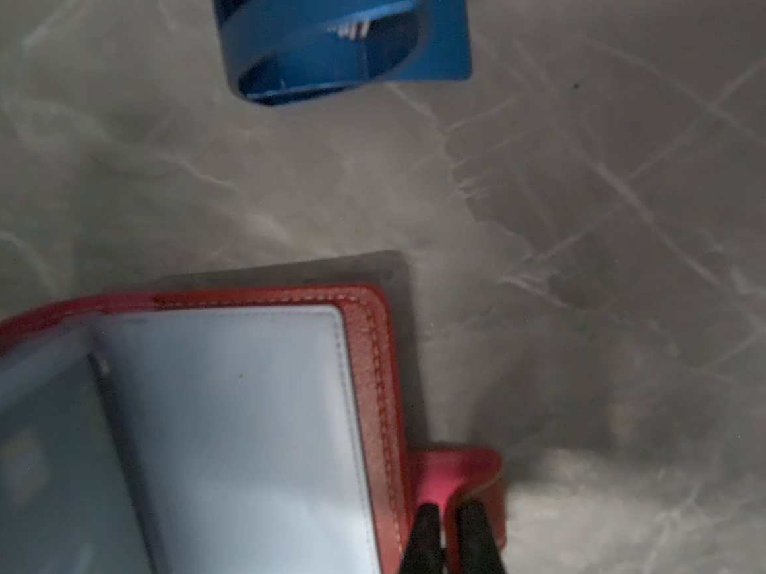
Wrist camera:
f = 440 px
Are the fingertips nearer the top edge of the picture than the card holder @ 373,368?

No.

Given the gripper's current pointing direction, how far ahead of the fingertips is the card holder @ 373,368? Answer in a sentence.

The approach-axis offset between the TCP and the card holder @ 373,368 is 0.8 inches.

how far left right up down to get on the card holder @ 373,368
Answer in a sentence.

The planar move that aligns the end effector with the card holder @ 373,368 is 0.6 inches to the left and 0.9 inches up.

